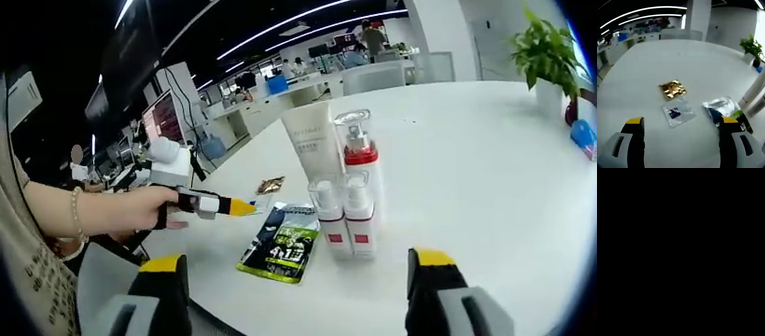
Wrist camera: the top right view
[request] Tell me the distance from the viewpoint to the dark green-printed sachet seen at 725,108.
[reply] roughly 16.7 cm
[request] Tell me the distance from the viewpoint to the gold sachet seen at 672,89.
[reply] roughly 21.0 cm
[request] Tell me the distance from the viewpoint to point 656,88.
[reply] roughly 20.8 cm
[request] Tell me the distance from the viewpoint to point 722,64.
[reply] roughly 38.1 cm
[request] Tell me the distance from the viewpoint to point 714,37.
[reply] roughly 236.6 cm
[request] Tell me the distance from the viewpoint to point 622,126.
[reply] roughly 11.0 cm
